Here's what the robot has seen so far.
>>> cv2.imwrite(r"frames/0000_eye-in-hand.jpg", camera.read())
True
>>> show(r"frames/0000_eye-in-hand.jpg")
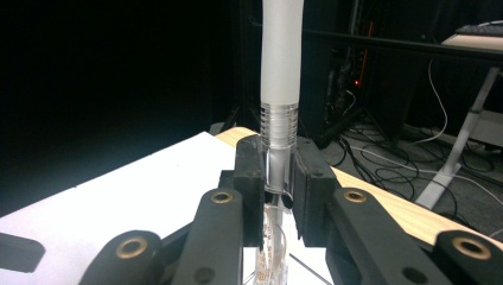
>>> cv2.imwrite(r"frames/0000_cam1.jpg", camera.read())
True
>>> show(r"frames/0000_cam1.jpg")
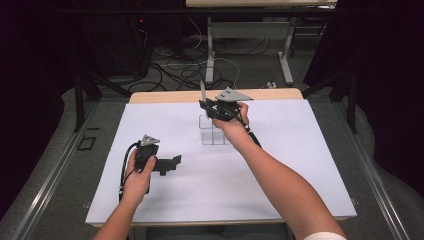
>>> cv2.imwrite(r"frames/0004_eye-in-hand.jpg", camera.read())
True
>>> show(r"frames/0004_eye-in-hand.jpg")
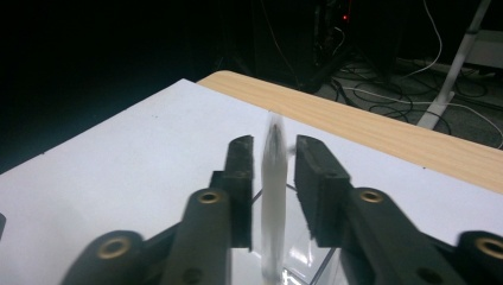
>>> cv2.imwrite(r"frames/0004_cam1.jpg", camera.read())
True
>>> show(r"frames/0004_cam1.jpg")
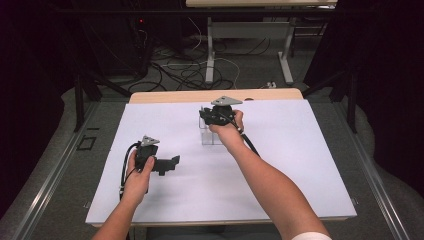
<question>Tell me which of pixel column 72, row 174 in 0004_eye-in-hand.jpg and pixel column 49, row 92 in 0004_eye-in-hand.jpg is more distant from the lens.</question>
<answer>pixel column 49, row 92 in 0004_eye-in-hand.jpg</answer>
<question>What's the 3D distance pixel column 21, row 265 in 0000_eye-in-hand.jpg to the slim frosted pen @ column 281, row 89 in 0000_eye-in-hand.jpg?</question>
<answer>24.9 centimetres</answer>
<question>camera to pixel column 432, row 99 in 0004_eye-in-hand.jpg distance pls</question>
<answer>135.3 centimetres</answer>
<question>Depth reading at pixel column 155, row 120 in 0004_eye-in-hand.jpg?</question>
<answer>38.0 centimetres</answer>
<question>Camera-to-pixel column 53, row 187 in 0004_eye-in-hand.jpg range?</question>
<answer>29.7 centimetres</answer>
